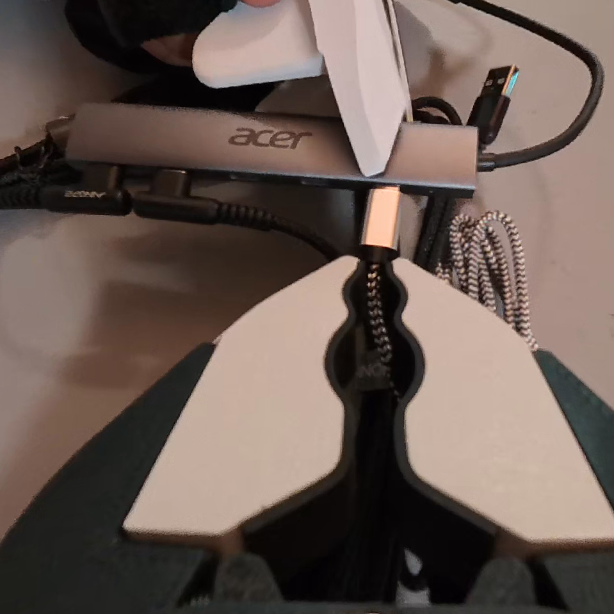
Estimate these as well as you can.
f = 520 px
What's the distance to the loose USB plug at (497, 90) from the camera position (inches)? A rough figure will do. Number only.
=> 7
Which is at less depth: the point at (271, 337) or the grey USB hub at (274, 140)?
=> point at (271, 337)
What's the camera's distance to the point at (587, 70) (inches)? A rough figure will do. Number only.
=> 9
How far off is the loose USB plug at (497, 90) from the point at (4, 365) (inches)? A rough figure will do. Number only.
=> 8
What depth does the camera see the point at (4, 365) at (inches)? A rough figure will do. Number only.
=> 8
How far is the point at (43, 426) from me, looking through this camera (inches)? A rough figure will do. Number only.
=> 7
